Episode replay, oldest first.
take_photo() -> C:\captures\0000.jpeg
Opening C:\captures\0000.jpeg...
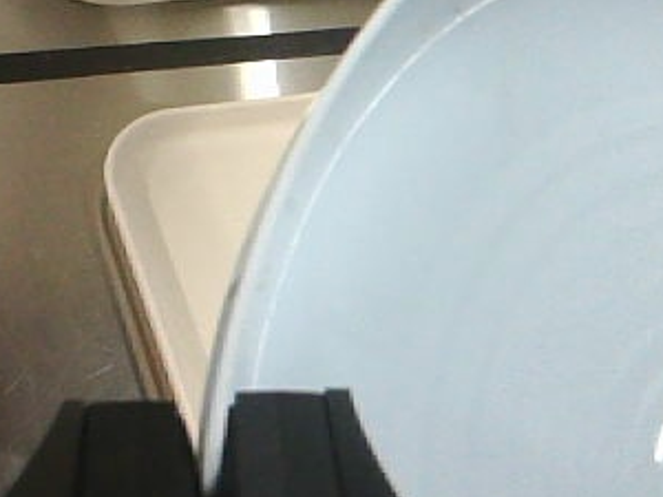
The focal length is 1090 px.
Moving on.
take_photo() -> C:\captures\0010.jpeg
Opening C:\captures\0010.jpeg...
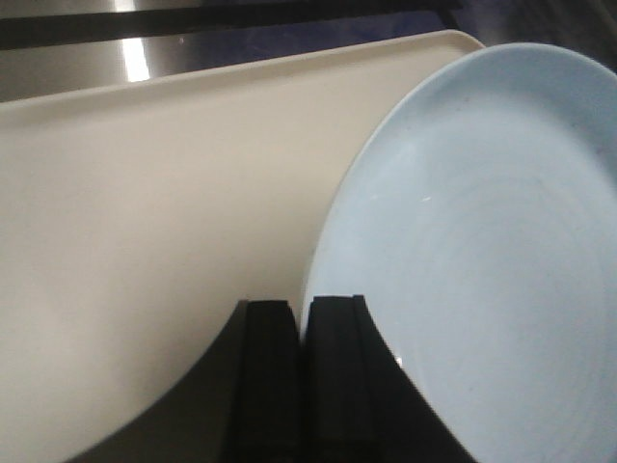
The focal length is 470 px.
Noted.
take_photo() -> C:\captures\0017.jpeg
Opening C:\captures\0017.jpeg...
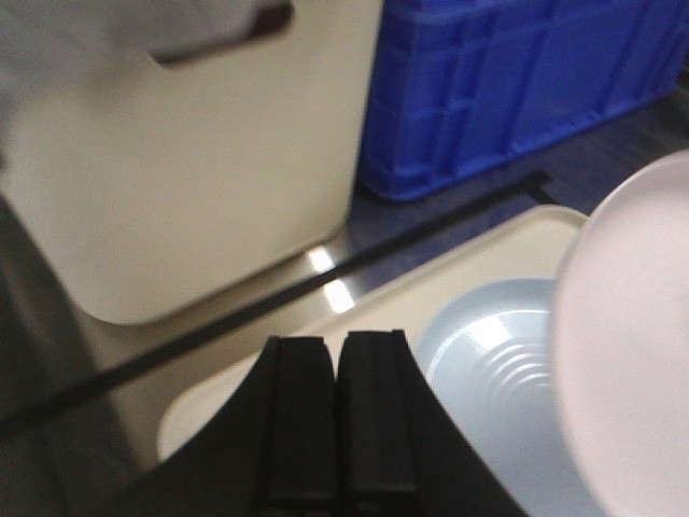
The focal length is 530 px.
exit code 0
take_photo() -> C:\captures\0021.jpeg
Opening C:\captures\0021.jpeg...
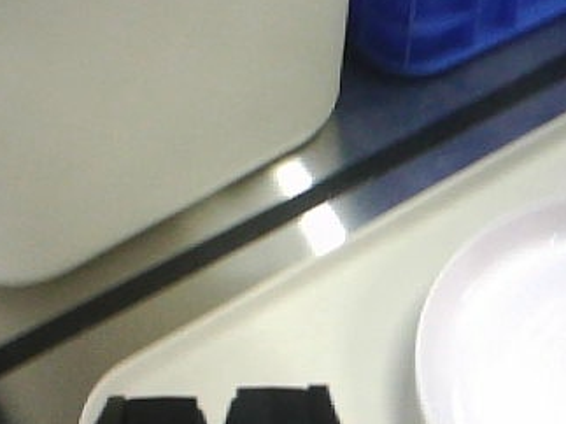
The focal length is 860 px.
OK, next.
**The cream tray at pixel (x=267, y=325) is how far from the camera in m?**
approximately 0.378 m

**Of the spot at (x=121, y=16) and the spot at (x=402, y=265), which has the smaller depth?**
the spot at (x=121, y=16)

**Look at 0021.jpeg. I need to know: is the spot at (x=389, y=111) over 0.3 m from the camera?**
yep

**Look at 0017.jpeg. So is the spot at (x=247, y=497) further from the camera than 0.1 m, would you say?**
nope

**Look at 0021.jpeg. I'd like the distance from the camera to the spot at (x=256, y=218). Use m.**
approximately 0.422 m

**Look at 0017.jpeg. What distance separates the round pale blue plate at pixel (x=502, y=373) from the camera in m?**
approximately 0.349 m

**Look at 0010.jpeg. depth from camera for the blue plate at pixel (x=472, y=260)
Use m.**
approximately 0.164 m

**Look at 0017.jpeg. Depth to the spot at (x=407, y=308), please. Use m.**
approximately 0.381 m

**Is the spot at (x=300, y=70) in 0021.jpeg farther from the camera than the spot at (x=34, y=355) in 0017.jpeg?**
yep

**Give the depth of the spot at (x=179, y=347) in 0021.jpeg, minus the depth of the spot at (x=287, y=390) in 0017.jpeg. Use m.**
0.274 m

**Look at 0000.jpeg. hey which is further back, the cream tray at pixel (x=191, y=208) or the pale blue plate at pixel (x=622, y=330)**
the cream tray

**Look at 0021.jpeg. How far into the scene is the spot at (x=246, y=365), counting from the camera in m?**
approximately 0.365 m

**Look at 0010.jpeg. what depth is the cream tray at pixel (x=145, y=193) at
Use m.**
approximately 0.198 m

